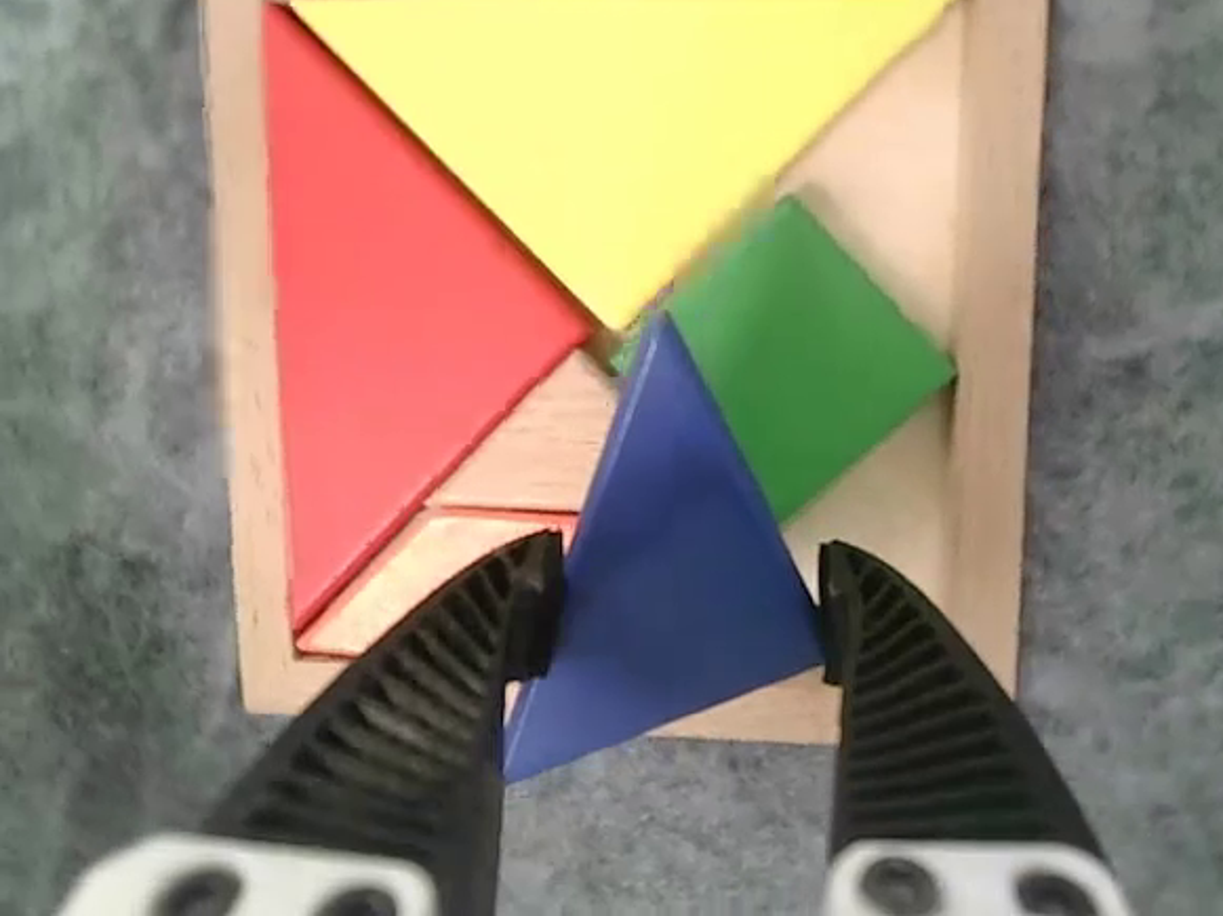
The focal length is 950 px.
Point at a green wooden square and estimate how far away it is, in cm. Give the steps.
Location: (809, 359)
Opposite edges: (713, 264), (873, 449)
Size in the image = √((873 - 713)² + (449 - 264)²) = 245 px
Physical size ≈ 3.5 cm
Depth = focal length × physical size / size in the image = 950 × 3.5 / 245 = 13.6 cm
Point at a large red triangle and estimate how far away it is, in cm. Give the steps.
Location: (390, 329)
Opposite edges: (277, 319), (573, 304)
Size in the image = √((573 - 277)² + (319 - 304)²) = 296 px
Physical size ≈ 4.7 cm
Depth = focal length × physical size / size in the image = 950 × 4.7 / 296 = 15.1 cm
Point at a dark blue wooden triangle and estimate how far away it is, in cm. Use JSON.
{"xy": [670, 582], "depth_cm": 11.4}
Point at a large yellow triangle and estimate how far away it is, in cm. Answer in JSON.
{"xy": [622, 97], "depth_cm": 13.5}
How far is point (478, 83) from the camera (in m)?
0.139
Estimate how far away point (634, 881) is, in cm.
16.2
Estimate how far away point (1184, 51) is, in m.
0.131
